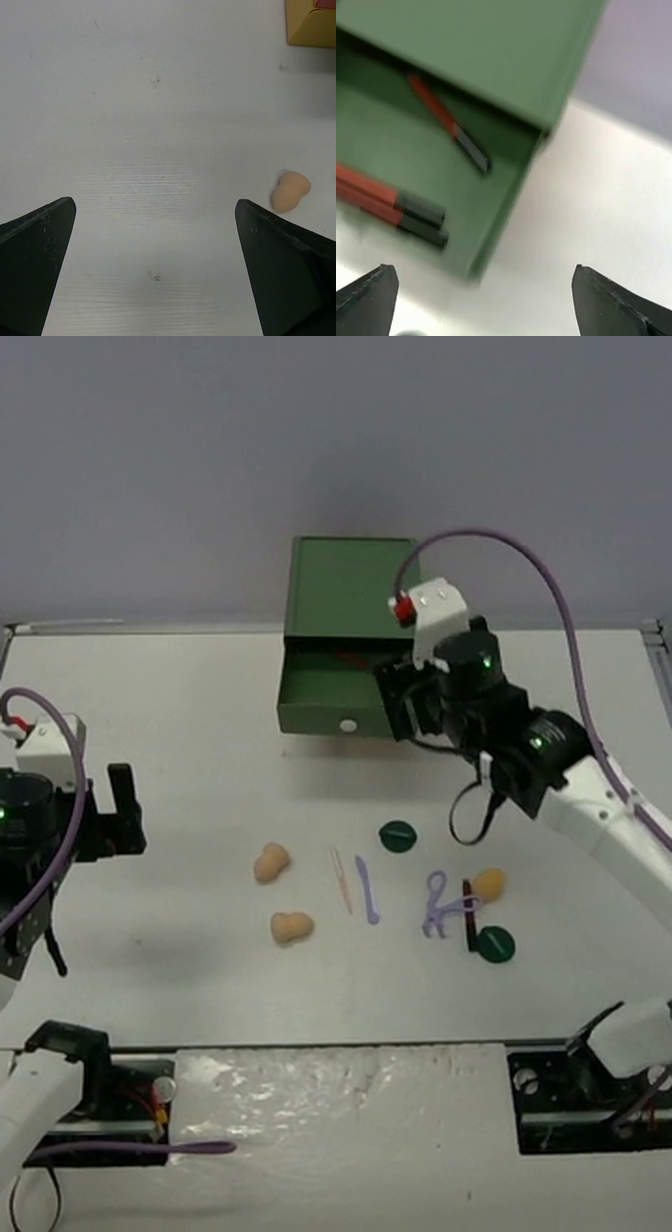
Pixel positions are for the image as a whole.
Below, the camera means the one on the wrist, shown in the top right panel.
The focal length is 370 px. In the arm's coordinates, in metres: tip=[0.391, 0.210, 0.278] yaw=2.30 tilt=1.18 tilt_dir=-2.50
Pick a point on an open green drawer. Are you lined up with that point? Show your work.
Open green drawer: at (494, 237)
Going straight down, the gripper lands at: (436, 317)
Error right in the image ≈ 0.031 m
Error up in the image ≈ 0.048 m
Image right, in the arm's axes = (cos(yaw), sin(yaw)) = (cos(2.30), sin(2.30)) = (-0.666, 0.746)
Image up, in the arm's axes = (-sin(yaw), cos(yaw)) = (-0.746, -0.666)
Move = error right × image right + error up × image up = 0.031 × (-0.666, 0.746) + 0.048 × (-0.746, -0.666) = (-0.056, -0.009) m
Goal = tip + move = (0.391, 0.210) + (-0.056, -0.009) = (0.335, 0.201) m
Distance to move = √((-0.056)² + (-0.009)²) = 0.057 m
Lined up (within 0.02 m)? 0.057 ≥ 0.02, so no
